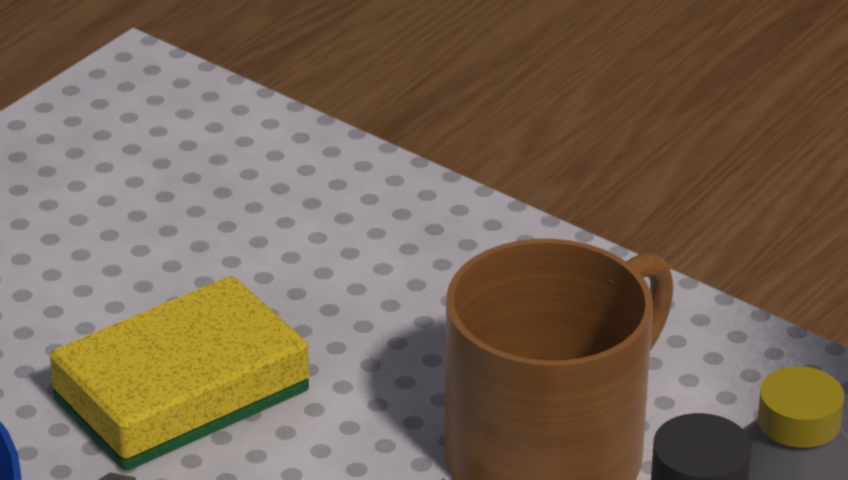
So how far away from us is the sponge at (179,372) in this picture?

approximately 1.25 m

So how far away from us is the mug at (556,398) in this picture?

approximately 1.18 m

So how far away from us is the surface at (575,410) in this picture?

approximately 1.18 m

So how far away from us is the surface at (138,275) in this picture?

approximately 1.34 m

